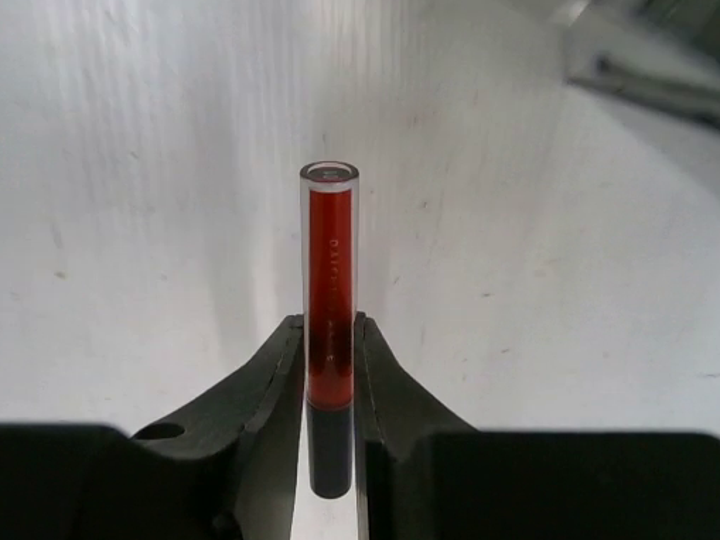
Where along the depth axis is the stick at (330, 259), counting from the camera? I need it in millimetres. Approximately 130 mm.
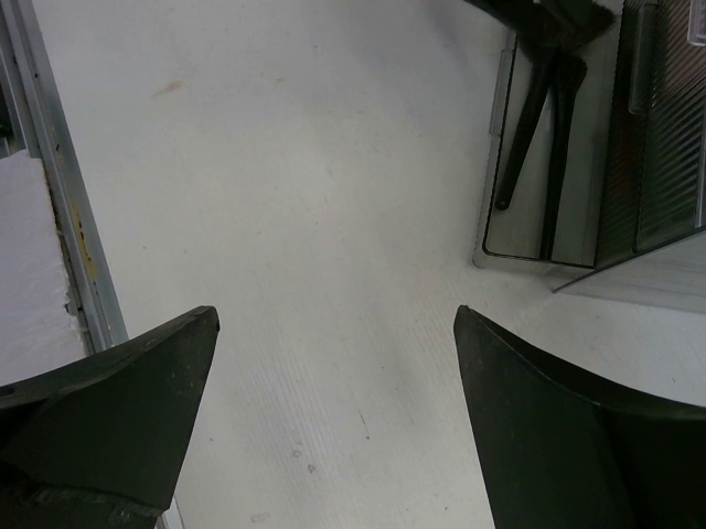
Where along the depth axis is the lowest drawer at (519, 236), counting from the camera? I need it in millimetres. Approximately 337 mm.
